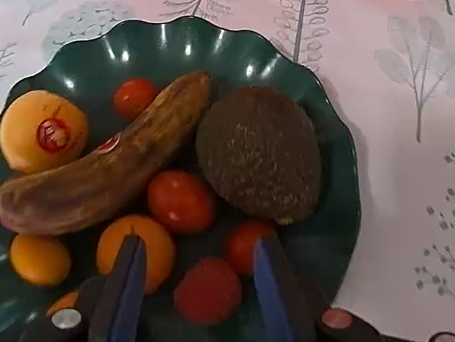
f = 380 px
Which item is narrower across in real life, the small red tomato at column 182, row 202 or the avocado?
[A] the small red tomato
[B] the avocado
Answer: A
How must the small red tomato at column 182, row 202 translate in the camera frame (left/right, up/down, forward/back) to arrive where the avocado at column 255, row 145 is?
[A] right by 1.3 inches; up by 1.1 inches; back by 0.6 inches
[B] right by 1.3 inches; down by 1.1 inches; back by 0.6 inches
[C] left by 1.3 inches; down by 1.1 inches; back by 0.6 inches
[D] left by 1.3 inches; up by 1.1 inches; back by 0.6 inches
Answer: A
Looking at the picture, is the brown banana down or up from the avocado? Just say which.
[A] down
[B] up
Answer: A
Compared with the small red tomato at column 182, row 202, which side is the brown banana on in the image, left or right?
[A] right
[B] left
Answer: B
